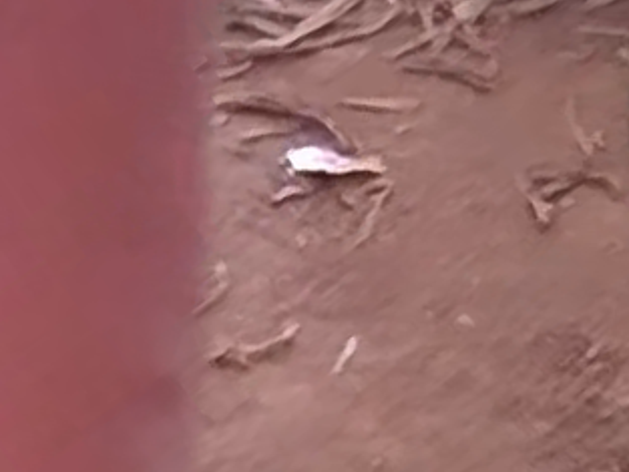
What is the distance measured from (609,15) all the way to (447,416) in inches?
17.48

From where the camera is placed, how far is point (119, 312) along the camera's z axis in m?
0.233

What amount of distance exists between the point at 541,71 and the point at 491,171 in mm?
134

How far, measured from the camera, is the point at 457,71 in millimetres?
873

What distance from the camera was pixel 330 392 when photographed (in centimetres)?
61.0

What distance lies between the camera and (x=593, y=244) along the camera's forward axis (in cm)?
70.6

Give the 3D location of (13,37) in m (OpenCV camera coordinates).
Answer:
(-0.051, -0.034, 0.224)

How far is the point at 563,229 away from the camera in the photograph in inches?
28.25

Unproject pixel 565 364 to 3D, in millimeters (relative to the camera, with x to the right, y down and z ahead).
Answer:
(120, 62, 632)

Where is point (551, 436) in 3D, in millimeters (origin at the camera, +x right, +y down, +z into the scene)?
(105, 89, 585)

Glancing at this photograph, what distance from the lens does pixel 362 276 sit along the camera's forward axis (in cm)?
70.4

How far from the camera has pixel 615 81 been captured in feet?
2.787

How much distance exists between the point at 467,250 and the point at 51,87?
1.669 ft

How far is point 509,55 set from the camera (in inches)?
35.32

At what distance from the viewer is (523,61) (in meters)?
0.891
